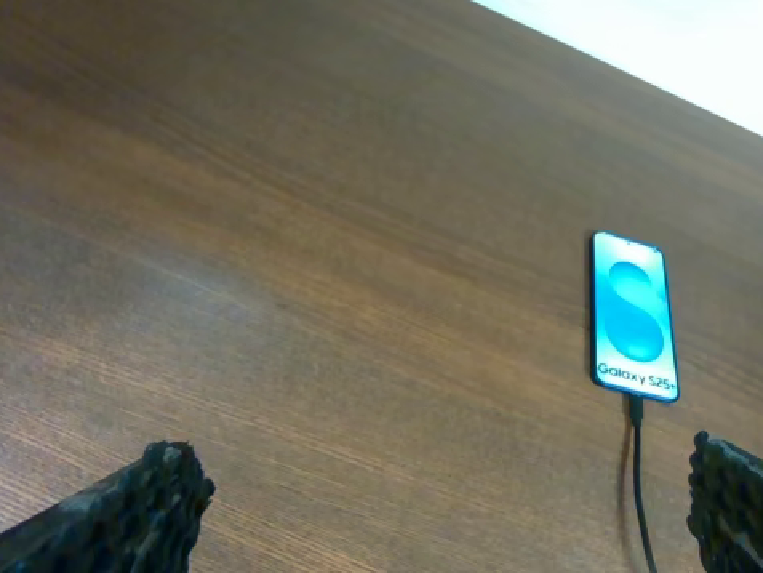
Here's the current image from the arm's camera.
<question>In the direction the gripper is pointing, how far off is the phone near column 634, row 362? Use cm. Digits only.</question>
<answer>28.3</answer>
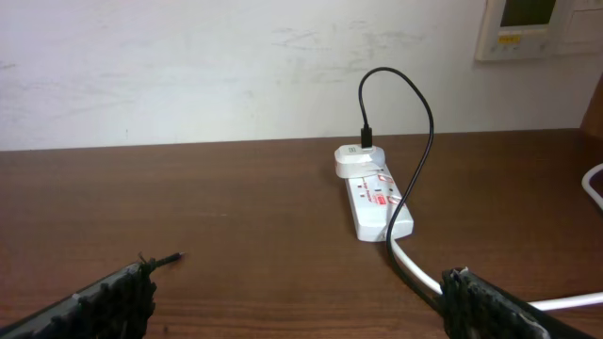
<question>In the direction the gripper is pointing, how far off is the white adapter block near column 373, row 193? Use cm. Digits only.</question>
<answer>27.3</answer>
